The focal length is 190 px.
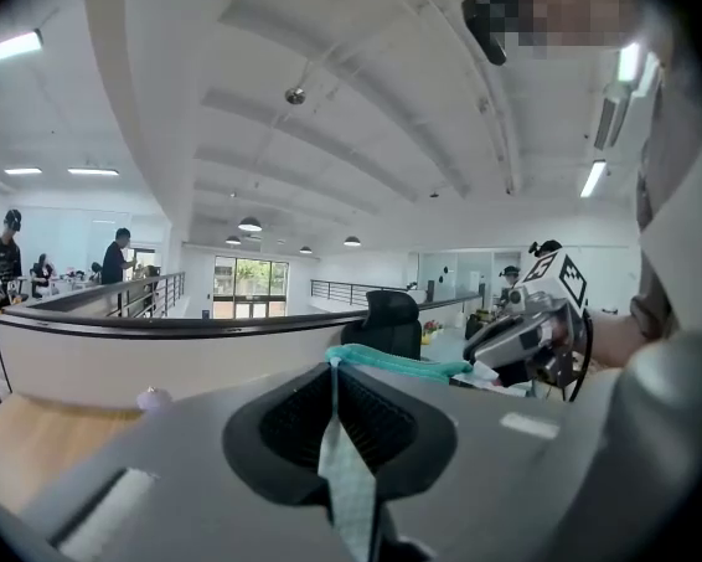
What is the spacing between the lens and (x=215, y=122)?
2.073 metres

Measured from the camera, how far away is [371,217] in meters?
6.120

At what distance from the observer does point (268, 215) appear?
18.808ft

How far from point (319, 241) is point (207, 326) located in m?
6.271

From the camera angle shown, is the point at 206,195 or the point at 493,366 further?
the point at 206,195

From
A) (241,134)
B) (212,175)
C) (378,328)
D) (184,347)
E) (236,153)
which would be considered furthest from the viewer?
(212,175)

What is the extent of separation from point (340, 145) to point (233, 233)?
4703 millimetres

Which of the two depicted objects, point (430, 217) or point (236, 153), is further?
point (430, 217)

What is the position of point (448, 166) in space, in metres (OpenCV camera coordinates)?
(2.102, -2.391, 3.386)

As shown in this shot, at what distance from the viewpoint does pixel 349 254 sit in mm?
6279

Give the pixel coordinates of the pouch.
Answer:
[349, 488]

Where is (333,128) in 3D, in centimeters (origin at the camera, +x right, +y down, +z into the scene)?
(-26.7, -263.3, 266.4)

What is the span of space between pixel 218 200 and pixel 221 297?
124.08 inches

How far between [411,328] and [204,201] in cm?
636.8

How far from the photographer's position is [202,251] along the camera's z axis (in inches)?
200.27

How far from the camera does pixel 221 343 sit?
0.501 m

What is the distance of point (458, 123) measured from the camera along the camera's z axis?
86.03 inches

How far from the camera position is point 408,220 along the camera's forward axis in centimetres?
551.0
